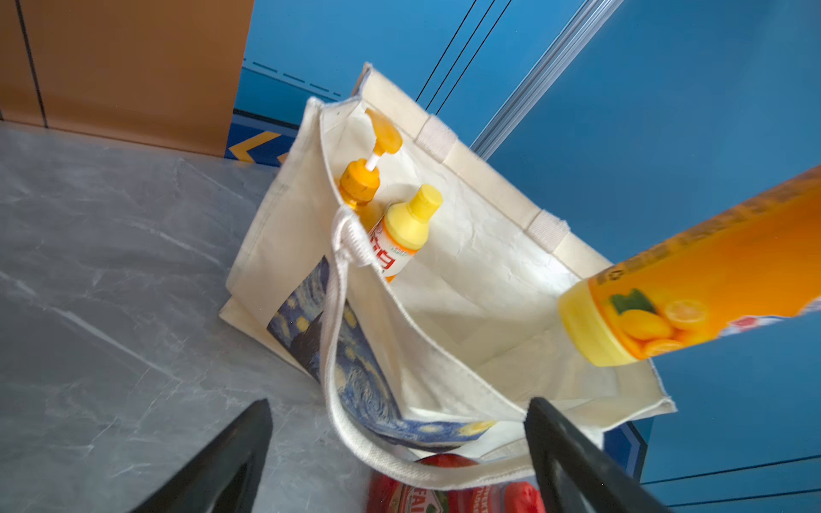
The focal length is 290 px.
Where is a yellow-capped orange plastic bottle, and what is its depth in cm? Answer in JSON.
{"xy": [728, 278], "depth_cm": 14.2}
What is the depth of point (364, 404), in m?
0.242
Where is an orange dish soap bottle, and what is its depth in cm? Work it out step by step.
Position in the image: (397, 236)
Endpoints: (386, 212), (423, 245)
Apparent span = √((423 − 386)² + (245 − 212)²) = 50 px
Physical span ≈ 5.2 cm
Distance from the camera = focal length × physical span / apparent span = 290 × 5.2 / 50 = 30.2 cm
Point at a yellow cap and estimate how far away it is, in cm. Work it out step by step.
Position in the image: (426, 201)
Endpoints: (414, 216), (436, 189)
Apparent span = √((436 − 414)² + (216 − 189)²) = 35 px
Physical span ≈ 3.4 cm
Distance from the camera = focal length × physical span / apparent span = 290 × 3.4 / 35 = 28.2 cm
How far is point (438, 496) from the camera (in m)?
0.261
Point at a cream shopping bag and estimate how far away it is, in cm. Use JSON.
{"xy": [431, 353], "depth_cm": 15.4}
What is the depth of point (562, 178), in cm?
67.0
